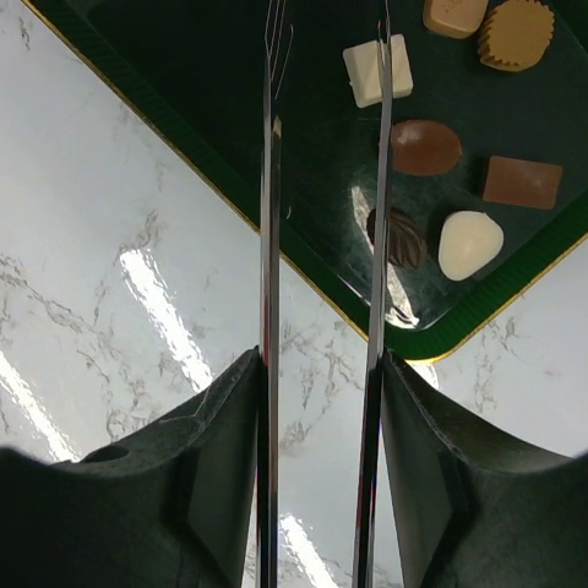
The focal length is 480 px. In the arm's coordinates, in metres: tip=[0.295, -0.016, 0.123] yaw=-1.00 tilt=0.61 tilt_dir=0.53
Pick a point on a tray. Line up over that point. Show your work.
Tray: pixel (183, 74)
Spot straight below the gripper: (315, 292)
Gap right in the image ~ -0.061 m
Gap up in the image ~ 0.102 m
Image right, in the arm's axes = (cos(yaw), sin(yaw)) = (cos(-1.00), sin(-1.00)) = (0.540, -0.841)
Image up, in the arm's axes = (-sin(yaw), cos(yaw)) = (0.841, 0.540)
Move = gap right * image right + gap up * image up = -0.061 * (0.540, -0.841) + 0.102 * (0.841, 0.540) = (0.053, 0.106) m
Goal = tip + move = (0.295, -0.016) + (0.053, 0.106) = (0.348, 0.090) m
Distance to move = sqrt(0.053**2 + 0.106**2) = 0.119 m
Lined up to begin with (within 0.02 m)? 0.119 >= 0.02, so no
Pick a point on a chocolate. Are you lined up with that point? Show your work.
Chocolate: pixel (428, 147)
Spot straight below the gripper: (315, 292)
Gap right in the image ~ 0.052 m
Gap up in the image ~ 0.068 m
Image right, in the arm's axes = (cos(yaw), sin(yaw)) = (cos(-1.00), sin(-1.00)) = (0.540, -0.841)
Image up, in the arm's axes = (-sin(yaw), cos(yaw)) = (0.841, 0.540)
Move = gap right * image right + gap up * image up = 0.052 * (0.540, -0.841) + 0.068 * (0.841, 0.540) = (0.085, -0.007) m
Goal = tip + move = (0.295, -0.016) + (0.085, -0.007) = (0.380, -0.023) m
Distance to move = sqrt(0.085**2 + (-0.007)**2) = 0.085 m
Lined up (within 0.02 m)? 0.085 >= 0.02, so no
